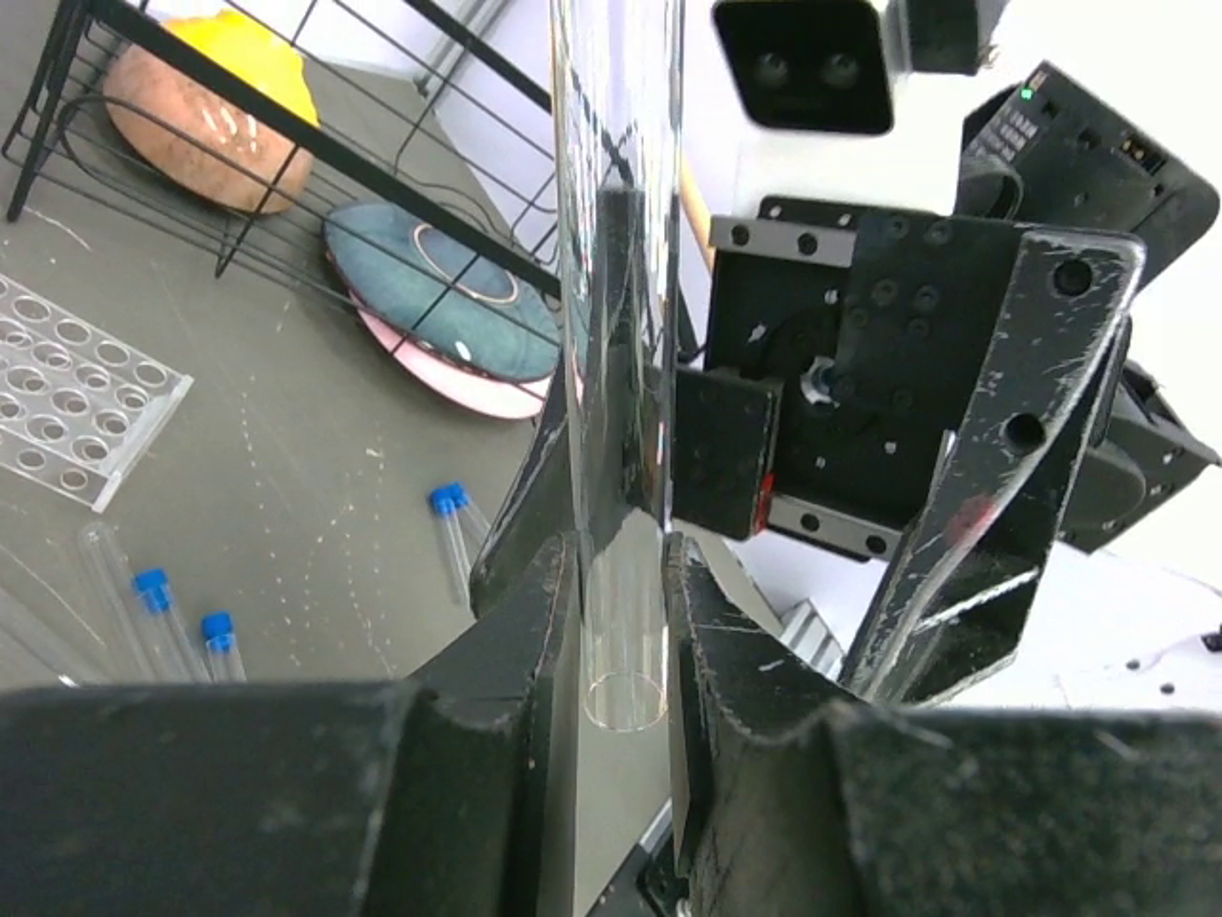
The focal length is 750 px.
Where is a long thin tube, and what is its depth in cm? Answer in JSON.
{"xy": [617, 52], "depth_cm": 10.1}
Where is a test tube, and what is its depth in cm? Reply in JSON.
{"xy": [222, 654], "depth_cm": 36.3}
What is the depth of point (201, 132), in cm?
46.1
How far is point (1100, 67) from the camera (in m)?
0.57
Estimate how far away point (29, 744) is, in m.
0.03
